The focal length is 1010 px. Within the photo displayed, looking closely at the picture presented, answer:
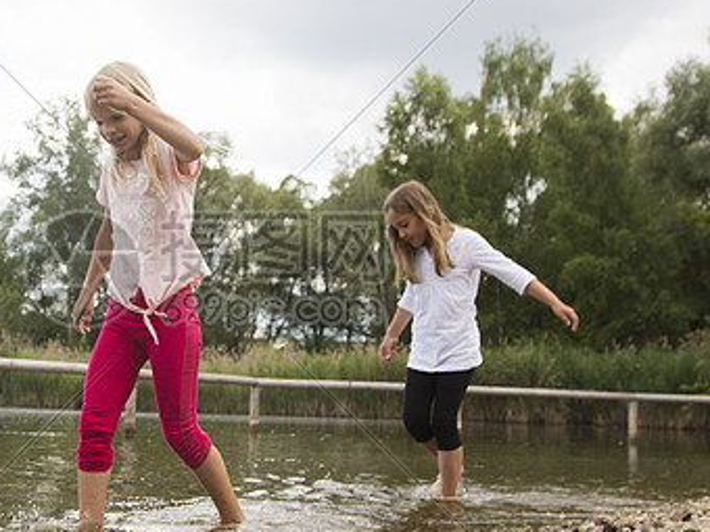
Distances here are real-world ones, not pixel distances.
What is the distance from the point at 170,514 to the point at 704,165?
28.7 m

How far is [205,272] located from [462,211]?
28.9m

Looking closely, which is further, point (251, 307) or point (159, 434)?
point (251, 307)

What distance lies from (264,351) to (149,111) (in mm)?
15428

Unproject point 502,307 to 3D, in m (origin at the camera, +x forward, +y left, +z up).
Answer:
(30.70, -4.19, -1.23)

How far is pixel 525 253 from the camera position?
3191 cm

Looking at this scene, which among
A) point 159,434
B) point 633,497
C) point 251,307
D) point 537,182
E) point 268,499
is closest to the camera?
point 268,499

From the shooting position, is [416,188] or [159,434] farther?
[159,434]

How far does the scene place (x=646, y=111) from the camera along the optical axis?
35.9m

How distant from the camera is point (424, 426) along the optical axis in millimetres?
6060

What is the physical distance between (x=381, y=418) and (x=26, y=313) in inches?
918

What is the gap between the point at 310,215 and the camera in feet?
137

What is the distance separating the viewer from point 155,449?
354 inches

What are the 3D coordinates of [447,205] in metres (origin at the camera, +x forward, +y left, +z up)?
(32.64, -2.80, 1.89)

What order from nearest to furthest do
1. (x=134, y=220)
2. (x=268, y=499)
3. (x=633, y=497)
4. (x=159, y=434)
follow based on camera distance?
(x=134, y=220), (x=268, y=499), (x=633, y=497), (x=159, y=434)

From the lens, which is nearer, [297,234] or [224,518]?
[224,518]

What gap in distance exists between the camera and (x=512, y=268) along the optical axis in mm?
5865

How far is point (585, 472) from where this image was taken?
8792 mm

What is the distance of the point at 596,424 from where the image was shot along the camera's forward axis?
19836 mm

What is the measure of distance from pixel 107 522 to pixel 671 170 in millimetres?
29548

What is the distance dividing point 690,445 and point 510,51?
22.0 metres

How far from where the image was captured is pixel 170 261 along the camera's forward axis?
12.8 feet

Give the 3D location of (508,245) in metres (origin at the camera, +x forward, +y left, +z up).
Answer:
(32.11, -4.57, 0.63)
